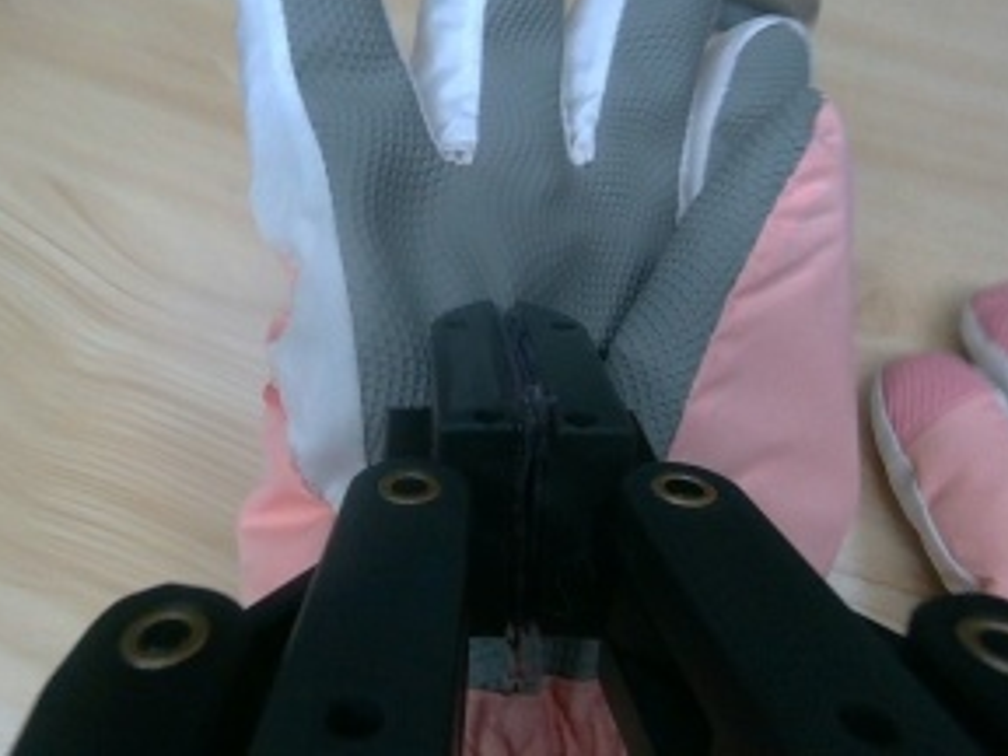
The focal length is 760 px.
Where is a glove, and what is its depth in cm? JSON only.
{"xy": [589, 169], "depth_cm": 14.2}
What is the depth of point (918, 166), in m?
0.22
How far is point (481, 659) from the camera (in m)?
0.08
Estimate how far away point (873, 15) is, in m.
0.25
